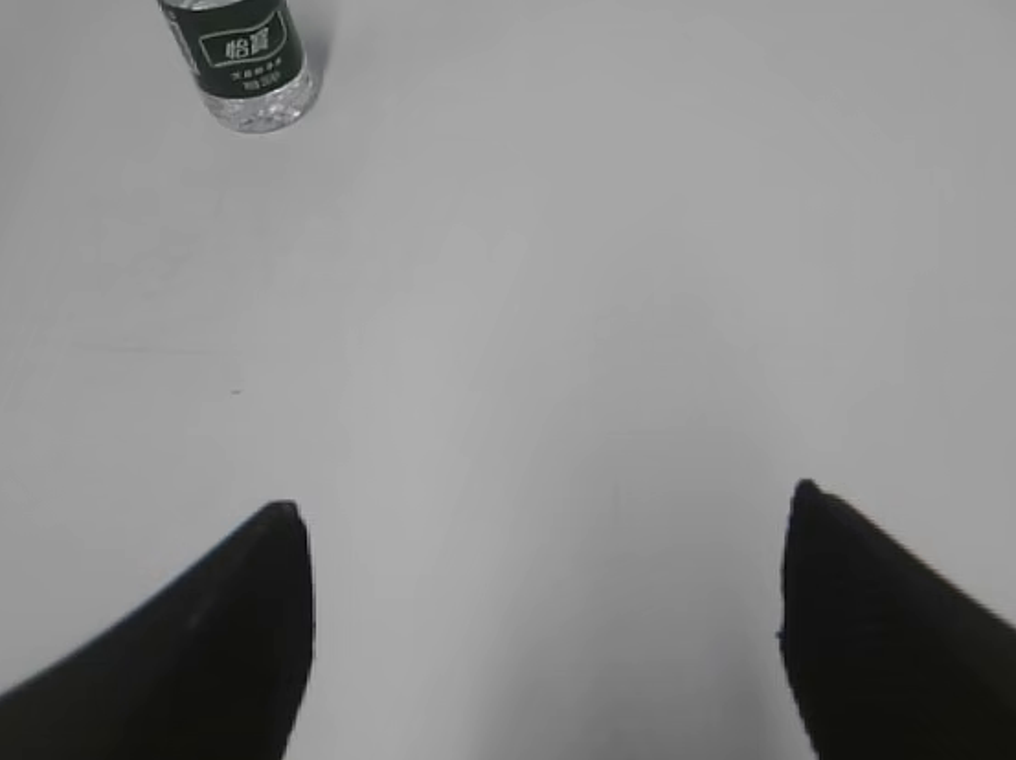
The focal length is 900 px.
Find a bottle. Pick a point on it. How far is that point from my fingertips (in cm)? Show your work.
Where the fingertips would meet: at (546, 548), depth ~ 12.1 cm
Bottle: at (237, 35), depth ~ 44.9 cm
Forward = object depth - fingertip depth = 44.9 - 12.1 = 32.8 cm
Right of the fingertips ~ -15.6 cm
Down from the fingertips ~ -18.6 cm
Straight-line distance = sqrt(forward**2 + right**2 + down**2) = sqrt(32.8**2 + (-15.6)**2 + (-18.6)**2) = 40.8 cm
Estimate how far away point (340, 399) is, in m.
0.39
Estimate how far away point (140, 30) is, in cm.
55.2
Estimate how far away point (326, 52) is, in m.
0.53
